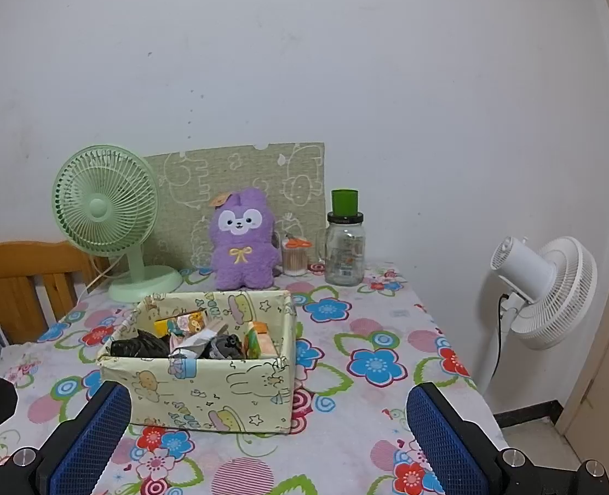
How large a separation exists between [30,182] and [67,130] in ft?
0.633

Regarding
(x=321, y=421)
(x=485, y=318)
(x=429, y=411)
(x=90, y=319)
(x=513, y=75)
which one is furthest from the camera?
(x=485, y=318)

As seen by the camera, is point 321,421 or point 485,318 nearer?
point 321,421

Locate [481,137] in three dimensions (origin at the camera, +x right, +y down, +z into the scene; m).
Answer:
(0.445, -0.286, 0.734)

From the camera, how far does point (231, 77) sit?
2.222 feet

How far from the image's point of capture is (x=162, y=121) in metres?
0.694

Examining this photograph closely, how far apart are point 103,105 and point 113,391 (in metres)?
0.819

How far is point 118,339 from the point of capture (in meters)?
0.320

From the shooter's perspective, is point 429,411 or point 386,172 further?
point 386,172

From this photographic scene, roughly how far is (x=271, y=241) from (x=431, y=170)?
0.419m

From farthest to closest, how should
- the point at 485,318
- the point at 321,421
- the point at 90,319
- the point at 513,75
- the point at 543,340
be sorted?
the point at 485,318
the point at 513,75
the point at 543,340
the point at 90,319
the point at 321,421

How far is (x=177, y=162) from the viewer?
0.727m

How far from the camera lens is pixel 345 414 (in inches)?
13.27

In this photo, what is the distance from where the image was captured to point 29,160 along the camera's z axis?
0.675m

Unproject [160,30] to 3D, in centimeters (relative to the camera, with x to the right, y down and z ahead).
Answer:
(-31.5, -52.5, 62.3)

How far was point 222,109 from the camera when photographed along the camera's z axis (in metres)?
0.699

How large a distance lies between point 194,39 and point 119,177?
15.13 inches

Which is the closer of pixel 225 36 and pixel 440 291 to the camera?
pixel 225 36

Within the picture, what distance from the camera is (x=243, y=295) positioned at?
419 millimetres

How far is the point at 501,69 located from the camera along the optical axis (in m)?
0.679

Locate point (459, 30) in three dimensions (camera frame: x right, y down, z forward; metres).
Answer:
(0.397, -0.548, 0.650)

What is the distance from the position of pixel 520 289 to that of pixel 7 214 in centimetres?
139.4

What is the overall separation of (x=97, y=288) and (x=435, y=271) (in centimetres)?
84.3
